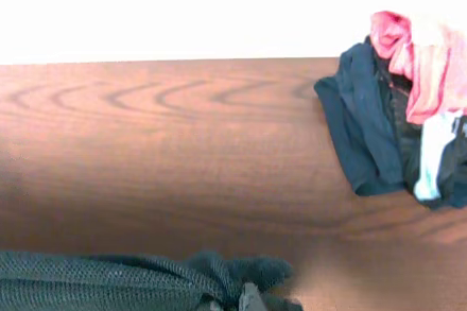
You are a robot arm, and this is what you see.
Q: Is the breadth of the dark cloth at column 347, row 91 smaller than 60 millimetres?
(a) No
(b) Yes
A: a
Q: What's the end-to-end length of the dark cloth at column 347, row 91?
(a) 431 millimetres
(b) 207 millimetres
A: b
